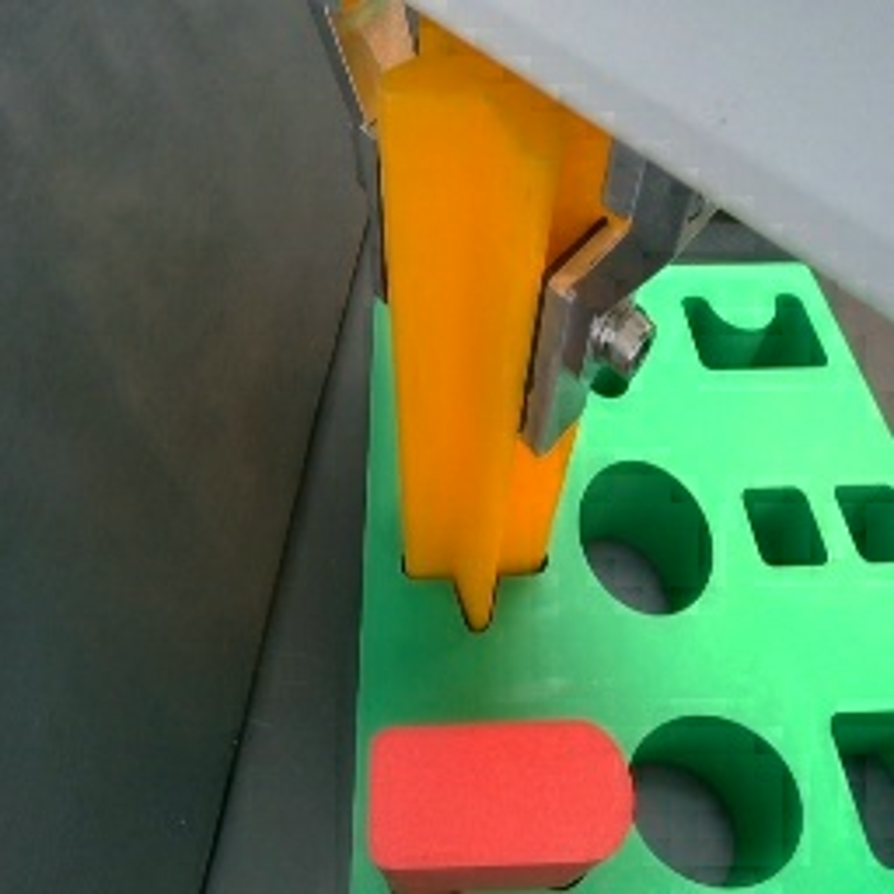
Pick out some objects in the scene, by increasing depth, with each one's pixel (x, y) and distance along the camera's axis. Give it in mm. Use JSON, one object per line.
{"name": "red plastic block", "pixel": [483, 804], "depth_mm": 125}
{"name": "green board with holes", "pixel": [714, 591], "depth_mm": 207}

